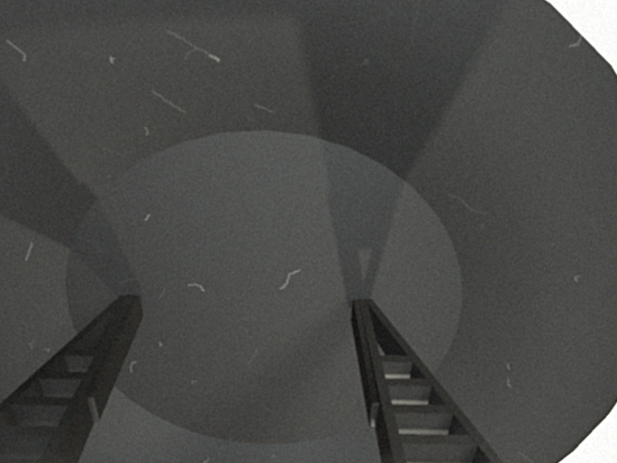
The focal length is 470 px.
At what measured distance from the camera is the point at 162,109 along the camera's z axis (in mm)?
95

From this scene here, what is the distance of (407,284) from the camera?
0.409 feet

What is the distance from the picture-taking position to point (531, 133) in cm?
9.5

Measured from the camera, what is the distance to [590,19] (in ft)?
0.320

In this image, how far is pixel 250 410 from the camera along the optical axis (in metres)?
0.147

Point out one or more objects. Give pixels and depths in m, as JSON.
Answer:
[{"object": "plate", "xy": [266, 207], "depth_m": 0.112}]

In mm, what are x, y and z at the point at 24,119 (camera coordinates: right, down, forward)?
(-57, -22, 91)

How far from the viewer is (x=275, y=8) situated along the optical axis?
0.081 m

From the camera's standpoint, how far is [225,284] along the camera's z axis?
0.123m

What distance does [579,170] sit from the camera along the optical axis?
98 millimetres

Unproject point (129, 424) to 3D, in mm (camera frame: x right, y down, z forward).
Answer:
(-56, 60, 145)

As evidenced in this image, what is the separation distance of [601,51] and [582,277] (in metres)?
0.049
